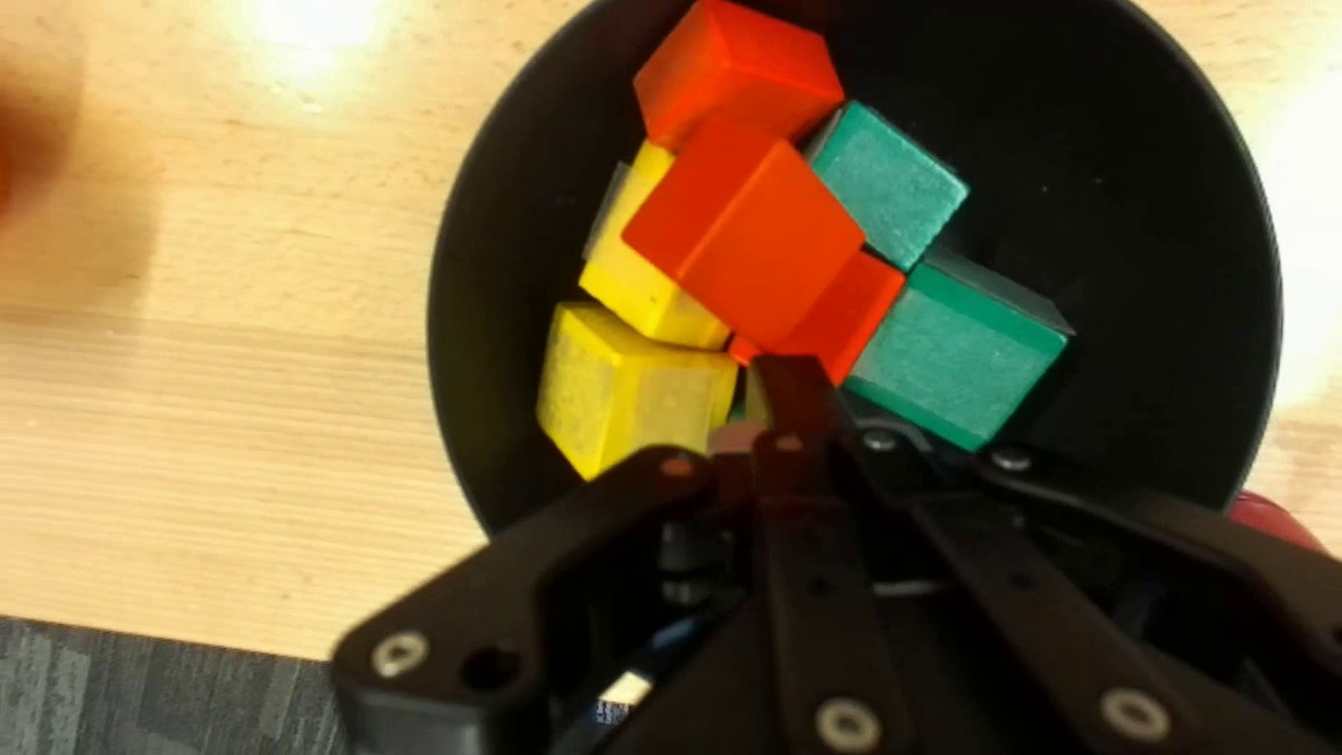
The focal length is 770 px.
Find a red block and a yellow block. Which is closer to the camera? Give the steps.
Red block: at (738, 66), depth ≈ 16.4 cm
Yellow block: at (635, 391), depth ≈ 18.4 cm
Depths: 16.4 < 18.4
Closer to the camera: red block
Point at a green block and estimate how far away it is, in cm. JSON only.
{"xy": [896, 190], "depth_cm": 18.5}
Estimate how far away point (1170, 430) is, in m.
0.180
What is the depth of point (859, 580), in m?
0.087
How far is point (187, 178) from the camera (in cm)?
25.6
